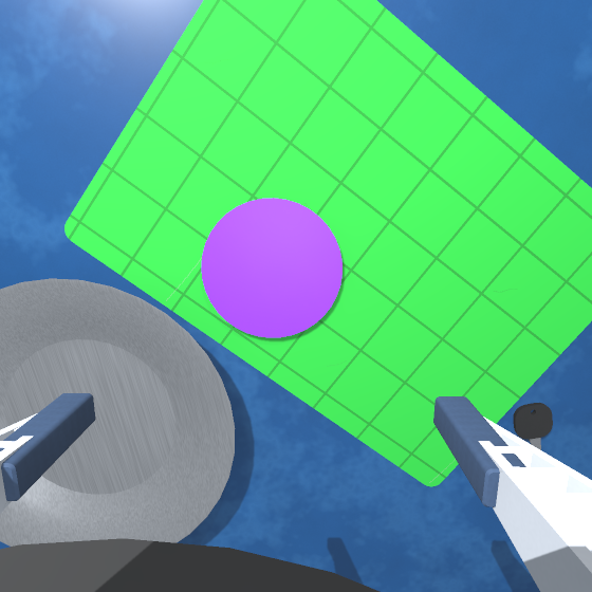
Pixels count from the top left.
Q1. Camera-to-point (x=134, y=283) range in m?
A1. Approximately 0.275 metres

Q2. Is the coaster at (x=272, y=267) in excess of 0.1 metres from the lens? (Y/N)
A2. Y

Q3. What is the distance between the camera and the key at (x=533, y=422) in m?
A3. Approximately 0.295 metres

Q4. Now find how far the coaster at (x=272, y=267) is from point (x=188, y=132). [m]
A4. Approximately 0.098 metres

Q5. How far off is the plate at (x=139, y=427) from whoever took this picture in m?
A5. Approximately 0.293 metres

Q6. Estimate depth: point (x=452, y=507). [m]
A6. Approximately 0.314 metres

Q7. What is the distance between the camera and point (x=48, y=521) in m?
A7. Approximately 0.299 metres

